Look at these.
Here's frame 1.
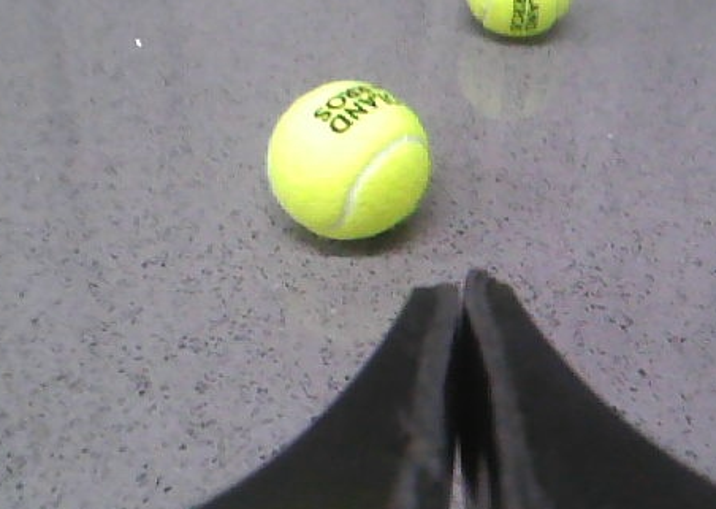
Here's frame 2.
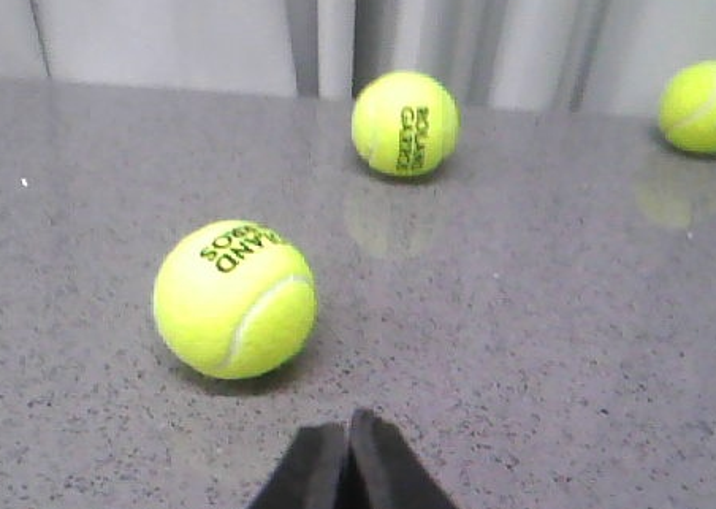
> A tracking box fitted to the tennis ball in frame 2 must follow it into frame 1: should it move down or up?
up
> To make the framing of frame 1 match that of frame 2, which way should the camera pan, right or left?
right
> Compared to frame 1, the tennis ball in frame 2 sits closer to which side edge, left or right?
left
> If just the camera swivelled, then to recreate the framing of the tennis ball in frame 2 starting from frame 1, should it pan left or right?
right
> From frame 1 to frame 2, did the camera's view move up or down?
up
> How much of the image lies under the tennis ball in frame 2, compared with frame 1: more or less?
less
